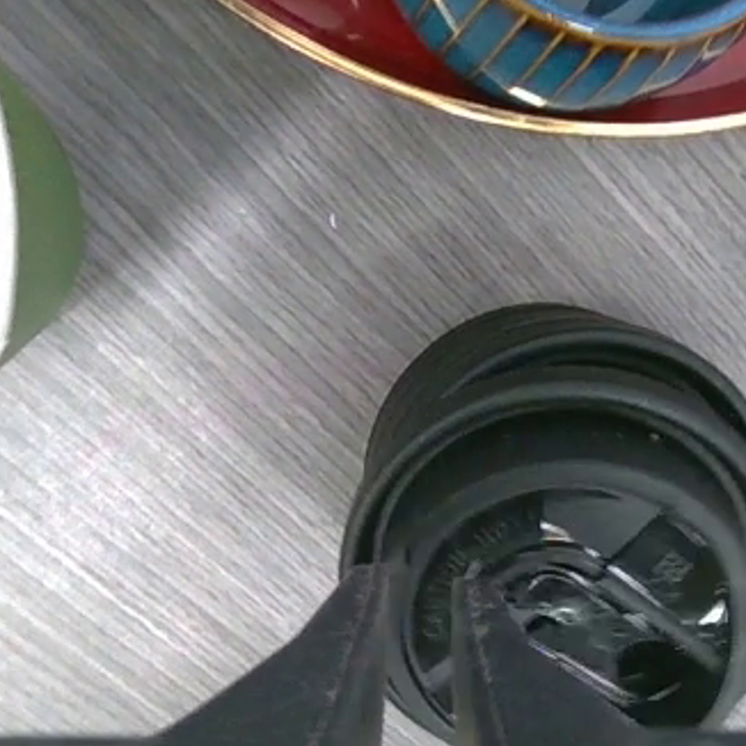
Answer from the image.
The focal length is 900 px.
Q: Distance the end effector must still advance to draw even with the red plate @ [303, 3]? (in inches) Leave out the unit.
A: 4.8
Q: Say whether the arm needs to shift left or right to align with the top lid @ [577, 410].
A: right
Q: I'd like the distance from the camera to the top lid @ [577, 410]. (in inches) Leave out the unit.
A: 6.4
